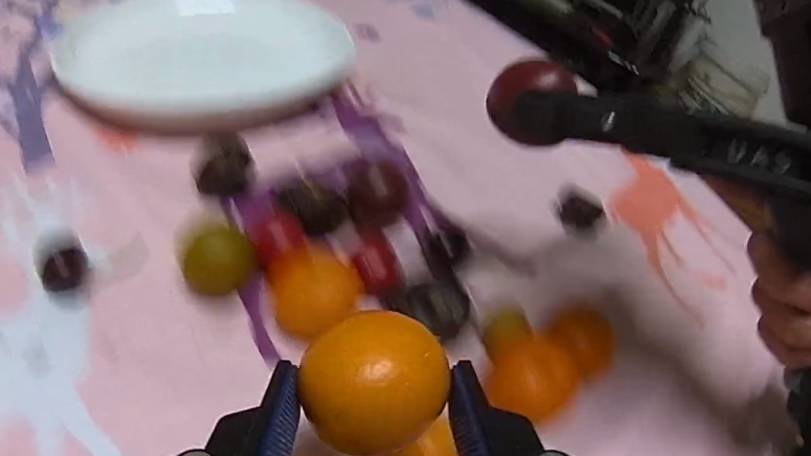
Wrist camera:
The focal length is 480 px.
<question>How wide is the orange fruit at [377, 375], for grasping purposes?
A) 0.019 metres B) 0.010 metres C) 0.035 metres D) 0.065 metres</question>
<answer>C)</answer>
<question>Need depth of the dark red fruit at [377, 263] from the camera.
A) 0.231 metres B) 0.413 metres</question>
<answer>A)</answer>
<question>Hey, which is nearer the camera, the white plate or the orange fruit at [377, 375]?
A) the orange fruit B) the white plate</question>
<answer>A)</answer>
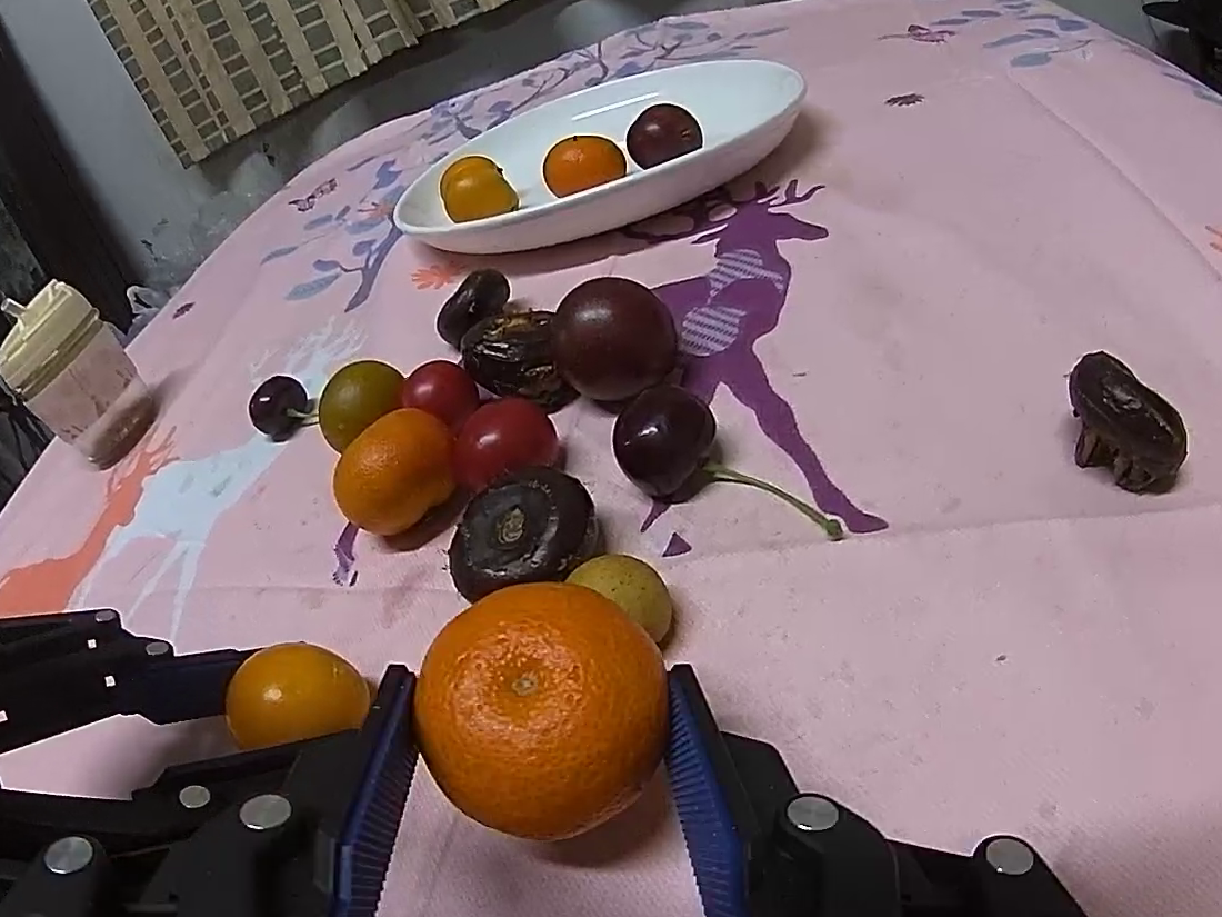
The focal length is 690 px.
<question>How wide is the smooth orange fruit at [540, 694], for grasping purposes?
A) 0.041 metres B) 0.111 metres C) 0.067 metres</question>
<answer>A)</answer>
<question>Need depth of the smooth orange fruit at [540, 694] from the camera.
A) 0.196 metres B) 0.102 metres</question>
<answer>B)</answer>
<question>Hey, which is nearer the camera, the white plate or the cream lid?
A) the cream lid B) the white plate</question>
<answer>B)</answer>
